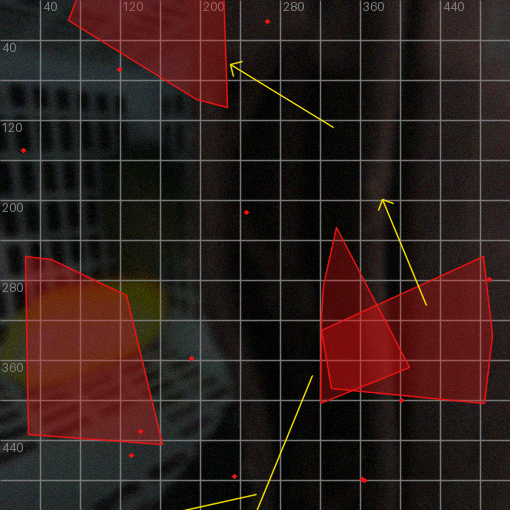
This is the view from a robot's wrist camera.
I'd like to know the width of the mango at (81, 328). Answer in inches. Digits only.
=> 2.3
